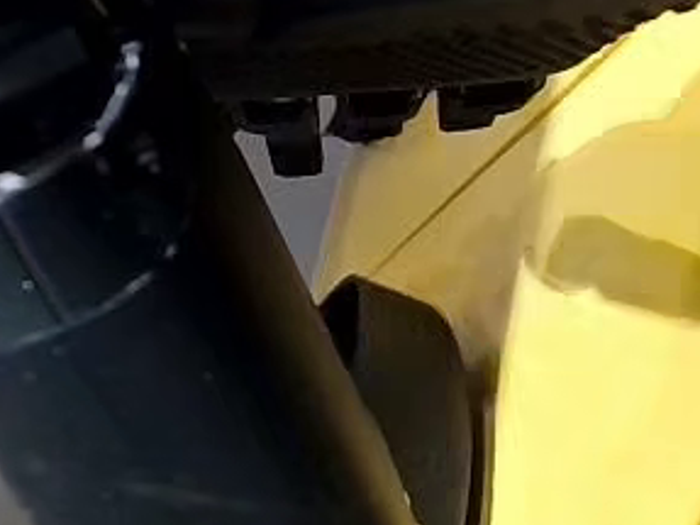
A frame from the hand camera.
the depth at the spot at column 91, row 416 in centimeters? Just the number.
Answer:
5.5
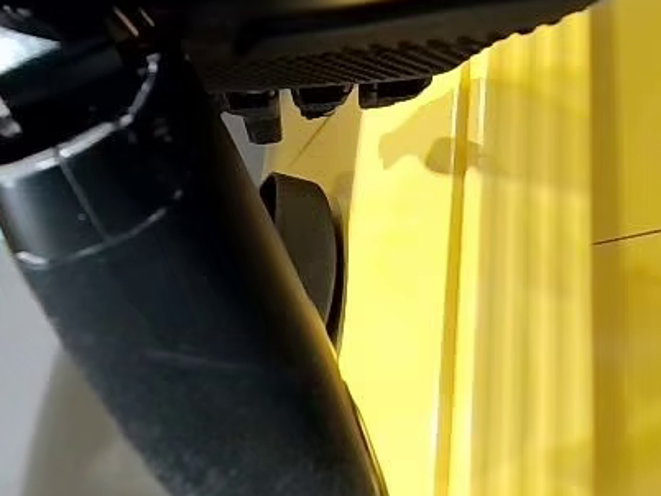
the depth at the spot at column 48, row 271 in centimeters? Just the number.
Answer:
5.6
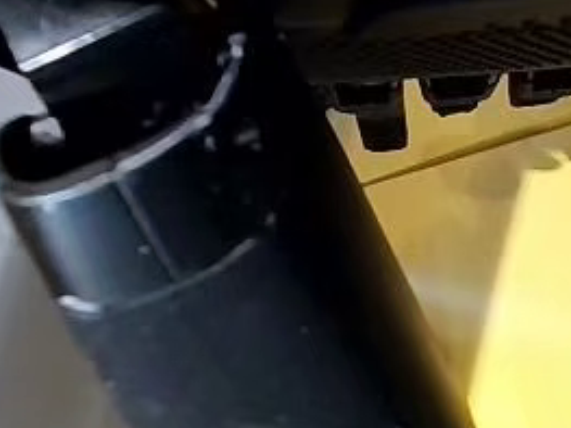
the depth at the spot at column 187, row 368 in centimeters? Just the number.
Answer:
6.2
